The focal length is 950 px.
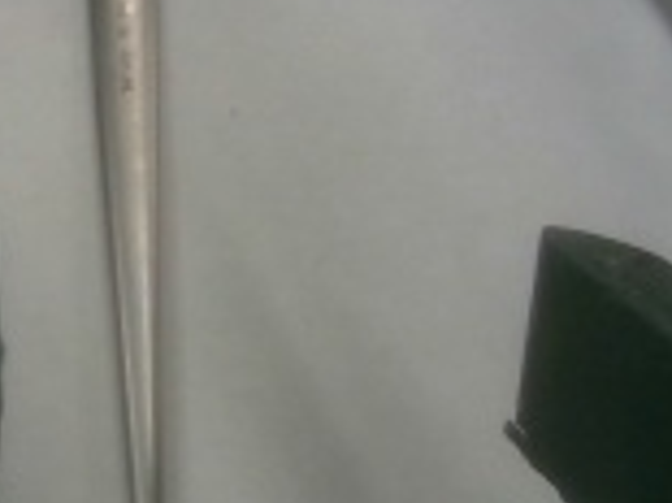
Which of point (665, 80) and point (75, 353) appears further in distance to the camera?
point (665, 80)

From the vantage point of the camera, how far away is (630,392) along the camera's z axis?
0.09 m

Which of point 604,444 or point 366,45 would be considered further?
point 366,45

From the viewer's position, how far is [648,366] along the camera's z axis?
8.4 centimetres

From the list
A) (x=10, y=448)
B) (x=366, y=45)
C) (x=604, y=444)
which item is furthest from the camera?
(x=366, y=45)

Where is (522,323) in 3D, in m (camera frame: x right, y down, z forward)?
(0.032, 0.013, 0.177)

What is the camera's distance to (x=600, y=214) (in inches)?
7.19

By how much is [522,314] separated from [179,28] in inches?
3.25

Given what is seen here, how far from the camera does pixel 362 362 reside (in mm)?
171

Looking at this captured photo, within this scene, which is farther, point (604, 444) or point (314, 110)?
point (314, 110)

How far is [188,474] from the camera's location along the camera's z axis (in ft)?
0.54

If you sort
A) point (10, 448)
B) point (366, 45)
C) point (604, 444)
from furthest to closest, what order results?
1. point (366, 45)
2. point (10, 448)
3. point (604, 444)

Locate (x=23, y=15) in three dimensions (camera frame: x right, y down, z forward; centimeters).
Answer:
(-6.0, -4.6, 17.4)

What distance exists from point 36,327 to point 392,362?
0.06 m

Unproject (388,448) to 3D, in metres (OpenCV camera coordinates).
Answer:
(0.008, 0.034, 0.169)

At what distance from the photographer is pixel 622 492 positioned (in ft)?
0.29

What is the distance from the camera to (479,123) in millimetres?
183

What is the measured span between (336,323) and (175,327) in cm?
2.9

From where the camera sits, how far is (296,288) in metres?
0.17

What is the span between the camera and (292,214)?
174mm

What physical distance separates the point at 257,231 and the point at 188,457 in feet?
0.14
